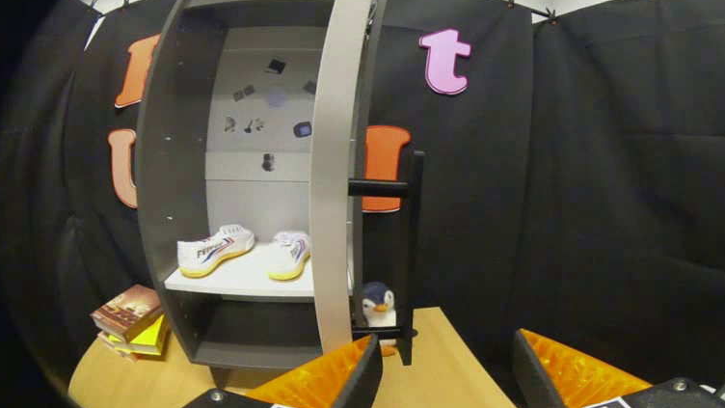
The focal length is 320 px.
### I need to know which of pixel (582, 281) and pixel (704, 213) is farther from the camera.
pixel (582, 281)

### Determine whether pixel (254, 394) is positioned farther from the camera than the shoe cabinet near (202, 166).
no

### What's the distance to pixel (582, 32) from the camera position (centimetres)?
71.1

### Along the optical axis, what's the offset from pixel (671, 48) to pixel (523, 325) (centimetres)?
57.7

### Looking at this photo, what's the depth of pixel (692, 158) (centimetres)?
41.1

